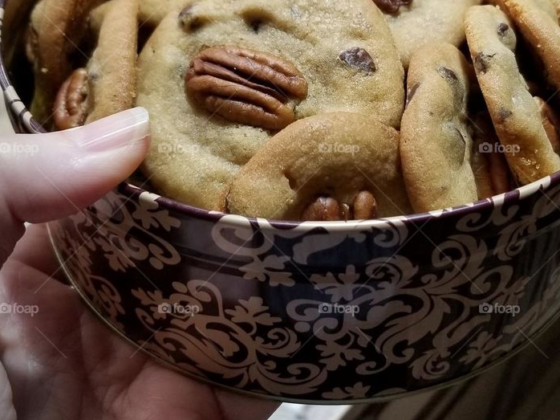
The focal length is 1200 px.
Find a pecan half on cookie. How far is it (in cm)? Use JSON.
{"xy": [245, 86], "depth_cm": 35.7}
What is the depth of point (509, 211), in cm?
32.2
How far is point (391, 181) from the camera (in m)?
0.346
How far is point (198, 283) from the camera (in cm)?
33.9
